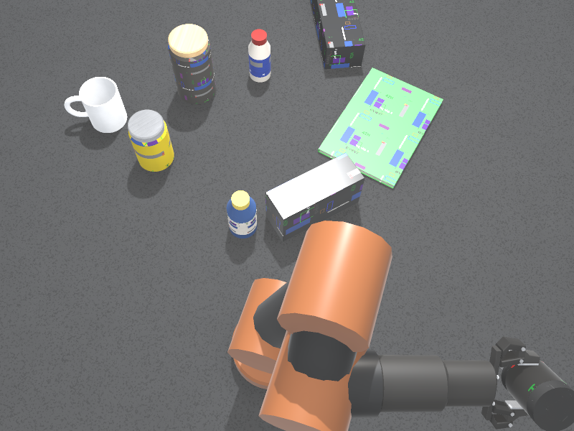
How far is the bottle at pixel (541, 395) from where the picture was taken, in inches?
Around 25.5 inches.

Which lies at a shorter distance from the camera: the book at pixel (382, 126) or the box at pixel (313, 196)?
The box.

How much distance separates the camera from point (372, 210), in inches?
Around 42.4 inches.

Please tell me the depth of point (349, 187) as seen from the camera. Use inches.
Around 39.5 inches.

Estimate how far from the lens point (319, 190) is. Use inches.
Around 39.1 inches.

